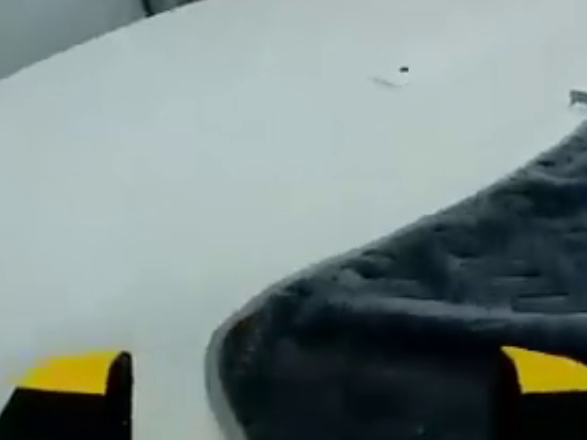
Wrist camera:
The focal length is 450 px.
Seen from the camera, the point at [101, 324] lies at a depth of 24 cm.
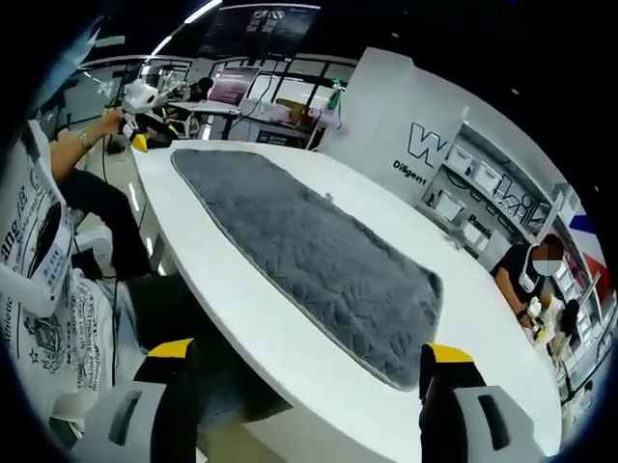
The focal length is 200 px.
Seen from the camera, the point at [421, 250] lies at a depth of 55 cm.
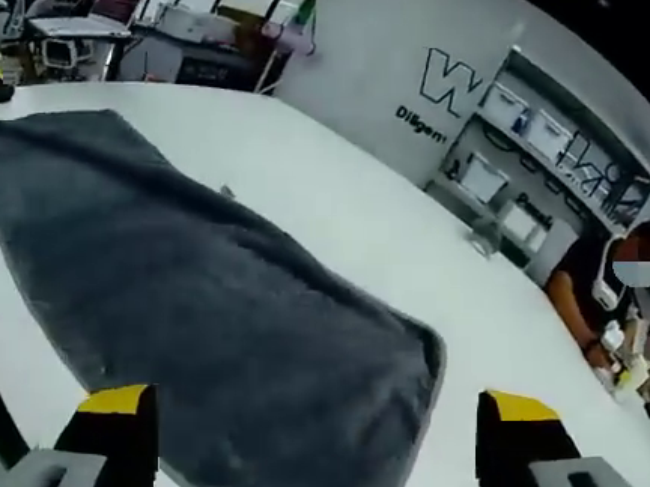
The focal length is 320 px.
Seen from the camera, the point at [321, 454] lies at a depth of 20 cm.
